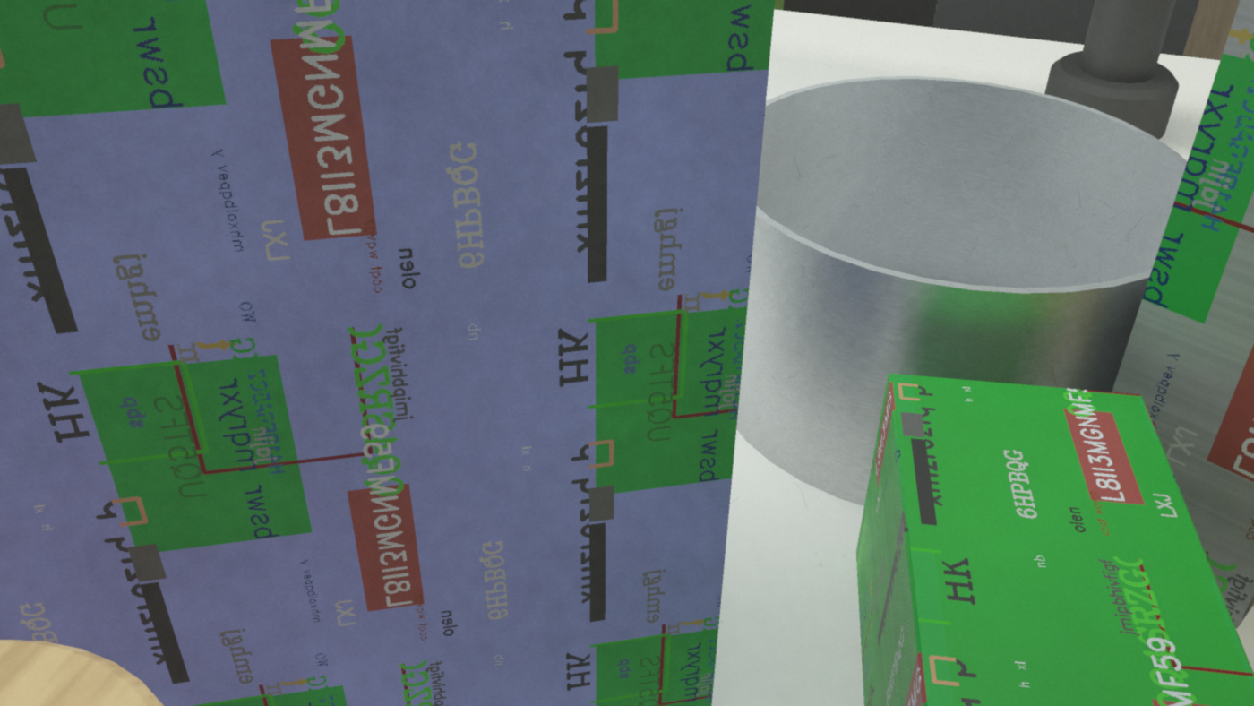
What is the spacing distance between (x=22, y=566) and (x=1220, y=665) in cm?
25.9

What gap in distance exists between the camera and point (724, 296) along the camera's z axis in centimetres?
23.8

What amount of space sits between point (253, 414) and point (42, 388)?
3.9 centimetres

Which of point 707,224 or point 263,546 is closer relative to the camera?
point 707,224

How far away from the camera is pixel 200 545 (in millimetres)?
248

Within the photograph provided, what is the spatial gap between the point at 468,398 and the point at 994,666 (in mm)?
128

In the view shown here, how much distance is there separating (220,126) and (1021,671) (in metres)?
0.20

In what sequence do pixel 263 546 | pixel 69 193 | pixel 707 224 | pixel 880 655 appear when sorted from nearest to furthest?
1. pixel 69 193
2. pixel 707 224
3. pixel 263 546
4. pixel 880 655

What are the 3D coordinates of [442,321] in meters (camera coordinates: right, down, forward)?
(-0.037, -0.006, 0.227)

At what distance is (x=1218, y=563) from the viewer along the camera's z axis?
35.0cm

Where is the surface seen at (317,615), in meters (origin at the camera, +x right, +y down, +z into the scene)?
(-0.073, 0.062, 0.267)

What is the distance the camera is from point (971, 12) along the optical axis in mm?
3704

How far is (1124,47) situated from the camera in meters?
0.62

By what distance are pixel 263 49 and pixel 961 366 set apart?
23.9cm

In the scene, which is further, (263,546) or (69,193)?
(263,546)

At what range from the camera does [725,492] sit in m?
0.27

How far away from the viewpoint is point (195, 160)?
19.8 cm

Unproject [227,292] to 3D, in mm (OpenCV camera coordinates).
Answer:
(-75, -11, 214)

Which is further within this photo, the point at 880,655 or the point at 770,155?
the point at 770,155

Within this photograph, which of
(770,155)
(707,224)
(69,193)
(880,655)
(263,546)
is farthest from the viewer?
(770,155)

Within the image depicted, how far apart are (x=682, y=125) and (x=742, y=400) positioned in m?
0.22

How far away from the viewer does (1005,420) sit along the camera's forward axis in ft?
1.04

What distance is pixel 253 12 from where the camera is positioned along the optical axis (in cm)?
18.6
